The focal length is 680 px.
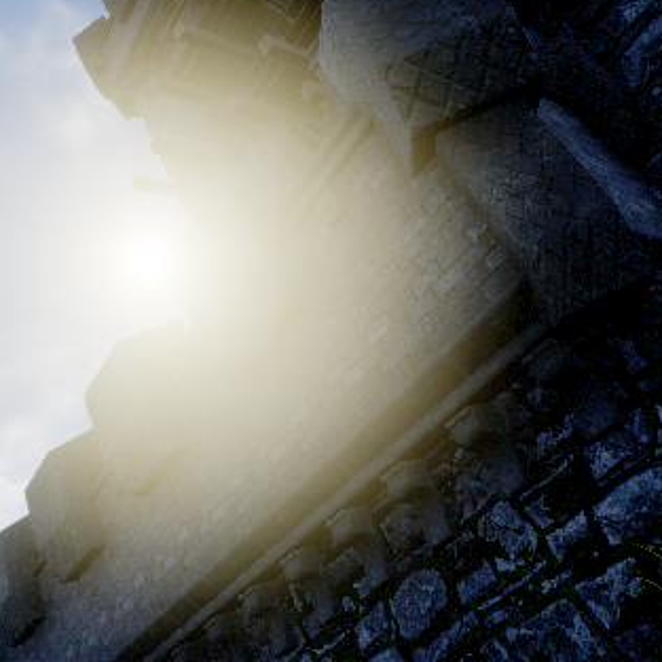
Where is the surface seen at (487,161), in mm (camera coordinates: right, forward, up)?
(1343, 5774, 1454)

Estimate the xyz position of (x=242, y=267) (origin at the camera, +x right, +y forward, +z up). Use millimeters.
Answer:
(-980, 7477, 706)

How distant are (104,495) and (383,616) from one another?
5590 millimetres

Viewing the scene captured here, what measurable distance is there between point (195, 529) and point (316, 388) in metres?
3.08

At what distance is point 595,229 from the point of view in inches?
212

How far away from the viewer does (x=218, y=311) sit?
784cm

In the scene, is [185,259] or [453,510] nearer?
[453,510]

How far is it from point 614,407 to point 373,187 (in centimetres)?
308

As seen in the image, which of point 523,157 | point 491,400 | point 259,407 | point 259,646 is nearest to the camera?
point 523,157

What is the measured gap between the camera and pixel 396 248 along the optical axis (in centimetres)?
655

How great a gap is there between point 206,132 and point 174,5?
3180 mm

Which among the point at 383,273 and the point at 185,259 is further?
the point at 185,259

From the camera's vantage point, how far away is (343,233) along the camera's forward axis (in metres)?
7.08

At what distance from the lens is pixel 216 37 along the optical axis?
1518 centimetres

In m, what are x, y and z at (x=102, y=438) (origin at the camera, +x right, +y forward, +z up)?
(-3.31, 9.85, -1.56)

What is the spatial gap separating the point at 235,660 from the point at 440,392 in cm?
514

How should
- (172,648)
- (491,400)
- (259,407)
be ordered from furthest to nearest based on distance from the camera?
1. (172,648)
2. (259,407)
3. (491,400)

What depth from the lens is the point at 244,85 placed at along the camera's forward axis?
16.2 meters

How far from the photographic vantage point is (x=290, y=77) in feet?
44.3

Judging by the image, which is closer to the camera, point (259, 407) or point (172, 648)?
point (259, 407)

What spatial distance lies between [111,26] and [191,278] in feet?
53.9

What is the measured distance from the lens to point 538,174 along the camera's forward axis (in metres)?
5.65

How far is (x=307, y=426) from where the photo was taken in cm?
745
